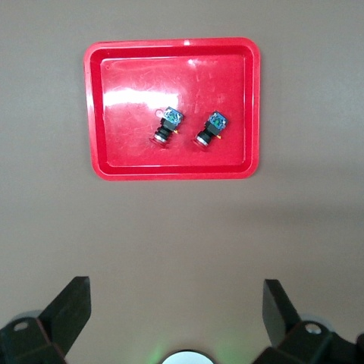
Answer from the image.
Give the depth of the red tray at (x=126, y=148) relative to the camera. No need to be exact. 24 inches
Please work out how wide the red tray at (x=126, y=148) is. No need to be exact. 13 inches
